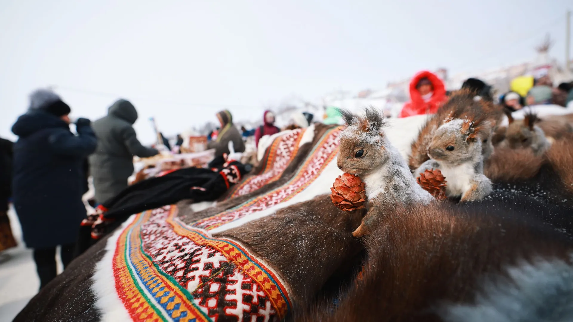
I want to know how far the fur hat seen at (49, 102) is from the person holding camera seen at (50, 179). A rough figure will do.
Answer:
0.6 metres
Looking at the picture, what's the actual width of the person holding camera seen at (50, 179)? A rough figure will do.
Answer:
0.5 metres
What would a ruler say the fur hat seen at (49, 102) is, lengthwise? A rough figure will do.
Answer:
0.3 metres
